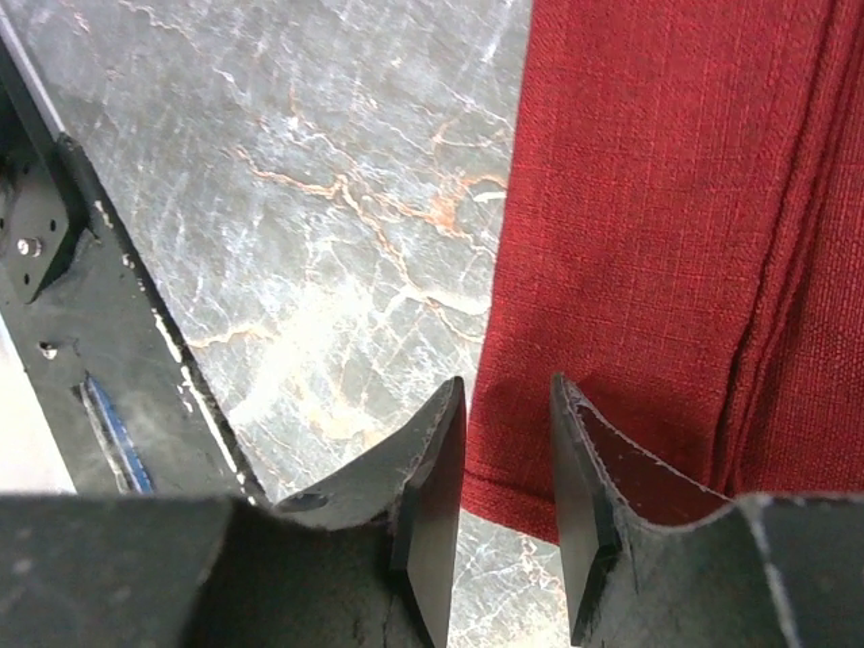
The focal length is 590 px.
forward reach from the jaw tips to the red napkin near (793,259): 0.9 cm.
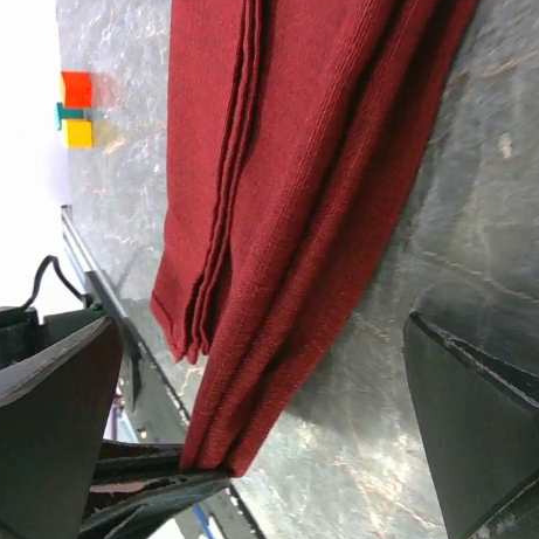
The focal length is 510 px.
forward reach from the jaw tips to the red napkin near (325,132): 3.0 cm.
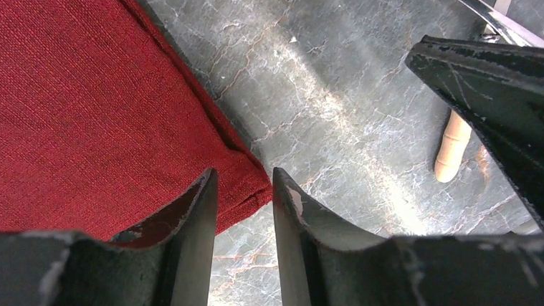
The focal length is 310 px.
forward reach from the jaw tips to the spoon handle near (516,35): 4.4 cm.
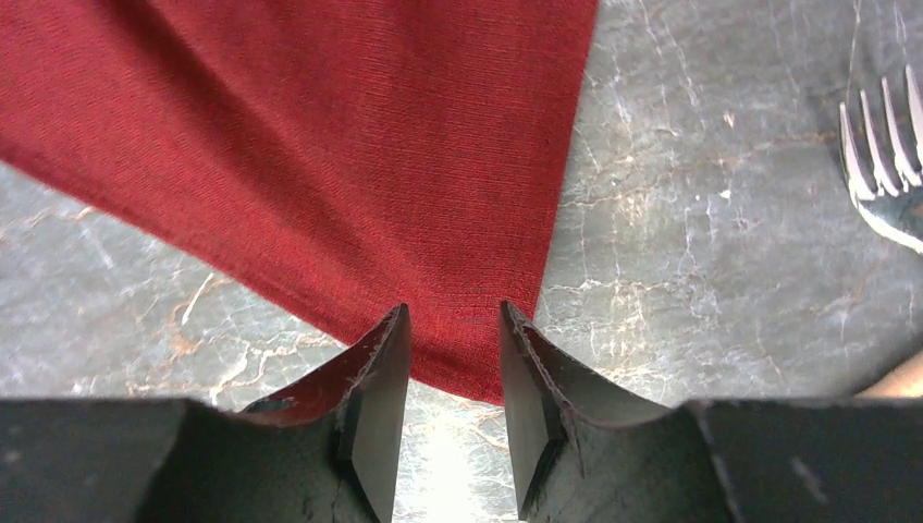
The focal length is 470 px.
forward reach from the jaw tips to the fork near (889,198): 2.8 cm.
